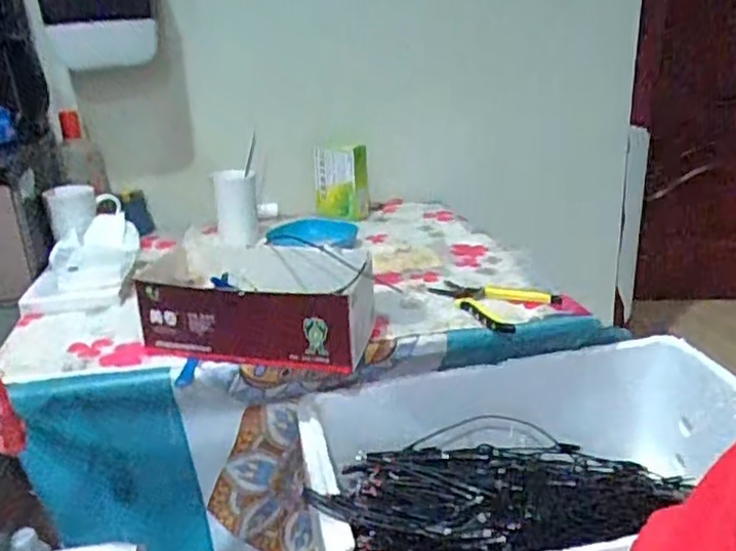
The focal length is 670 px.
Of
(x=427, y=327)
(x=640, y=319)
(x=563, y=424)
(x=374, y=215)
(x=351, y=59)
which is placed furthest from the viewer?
(x=640, y=319)

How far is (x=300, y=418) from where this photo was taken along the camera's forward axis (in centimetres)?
81.0

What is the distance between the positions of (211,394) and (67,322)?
0.234 metres

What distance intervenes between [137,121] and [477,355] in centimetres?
67.6

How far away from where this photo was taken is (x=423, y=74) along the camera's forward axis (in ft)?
3.075

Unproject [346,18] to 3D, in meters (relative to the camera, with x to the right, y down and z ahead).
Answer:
(-0.028, -0.345, 0.901)

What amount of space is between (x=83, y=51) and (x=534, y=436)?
859 mm

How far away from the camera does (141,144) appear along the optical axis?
1.127 metres

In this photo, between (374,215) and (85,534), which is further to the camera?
(374,215)

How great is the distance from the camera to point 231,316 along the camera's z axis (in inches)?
28.70

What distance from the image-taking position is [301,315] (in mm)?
705

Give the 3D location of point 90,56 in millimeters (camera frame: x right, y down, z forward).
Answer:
(-419, -331, 1016)

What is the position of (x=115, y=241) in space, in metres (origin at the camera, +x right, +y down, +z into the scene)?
(-0.381, -0.052, 1.012)

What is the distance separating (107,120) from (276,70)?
328 millimetres

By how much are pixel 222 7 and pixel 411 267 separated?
599 mm

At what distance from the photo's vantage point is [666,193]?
1928 millimetres

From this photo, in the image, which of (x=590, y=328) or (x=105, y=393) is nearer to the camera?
(x=105, y=393)

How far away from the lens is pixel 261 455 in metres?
0.833

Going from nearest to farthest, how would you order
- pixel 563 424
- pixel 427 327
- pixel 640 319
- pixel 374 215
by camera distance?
1. pixel 427 327
2. pixel 563 424
3. pixel 374 215
4. pixel 640 319

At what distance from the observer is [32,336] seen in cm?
80.7

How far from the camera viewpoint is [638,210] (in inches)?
77.64

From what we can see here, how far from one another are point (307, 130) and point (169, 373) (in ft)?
2.358
